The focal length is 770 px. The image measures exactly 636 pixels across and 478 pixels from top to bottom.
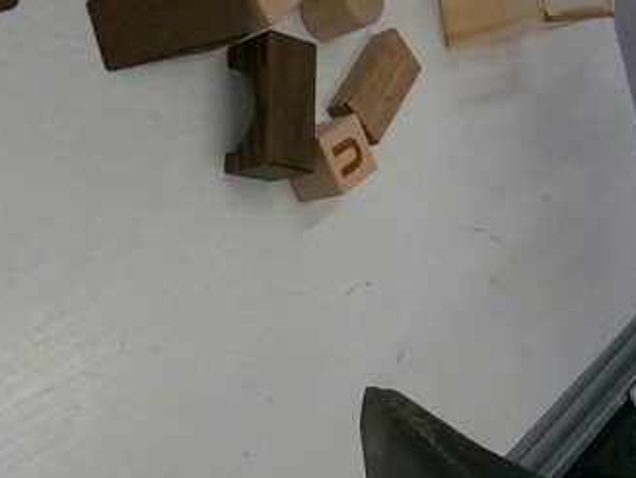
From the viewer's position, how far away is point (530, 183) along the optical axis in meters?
0.538

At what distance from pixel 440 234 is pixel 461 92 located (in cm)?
9.0

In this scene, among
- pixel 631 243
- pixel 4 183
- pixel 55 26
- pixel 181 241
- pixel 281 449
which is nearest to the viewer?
pixel 4 183

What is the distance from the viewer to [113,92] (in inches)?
12.57

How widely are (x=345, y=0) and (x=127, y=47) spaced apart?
11.5cm

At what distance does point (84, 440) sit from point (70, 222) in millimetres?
89

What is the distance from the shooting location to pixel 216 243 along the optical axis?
1.153ft

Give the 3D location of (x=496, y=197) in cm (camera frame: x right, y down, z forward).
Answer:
(11.1, -2.5, 51.0)

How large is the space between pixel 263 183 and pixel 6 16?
140mm

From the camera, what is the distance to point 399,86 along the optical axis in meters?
0.426

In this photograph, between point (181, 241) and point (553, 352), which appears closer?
point (181, 241)

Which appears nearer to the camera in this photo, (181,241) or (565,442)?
(181,241)

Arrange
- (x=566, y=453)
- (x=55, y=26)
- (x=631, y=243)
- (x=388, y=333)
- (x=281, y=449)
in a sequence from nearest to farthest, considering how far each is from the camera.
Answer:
(x=55, y=26) → (x=281, y=449) → (x=388, y=333) → (x=566, y=453) → (x=631, y=243)

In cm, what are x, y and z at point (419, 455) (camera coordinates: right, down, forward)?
(1.4, 3.1, 11.1)

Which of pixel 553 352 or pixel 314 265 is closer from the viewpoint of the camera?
pixel 314 265

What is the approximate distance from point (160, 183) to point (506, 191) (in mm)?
263

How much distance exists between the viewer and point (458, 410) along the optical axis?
1.538 feet

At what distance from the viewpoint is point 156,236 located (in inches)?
12.94

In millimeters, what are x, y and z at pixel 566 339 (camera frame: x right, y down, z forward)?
(171, 71, 560)

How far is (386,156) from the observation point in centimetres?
43.9

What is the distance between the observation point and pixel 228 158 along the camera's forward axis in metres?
0.356

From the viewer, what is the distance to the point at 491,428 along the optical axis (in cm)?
49.1

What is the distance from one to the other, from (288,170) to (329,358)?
106mm
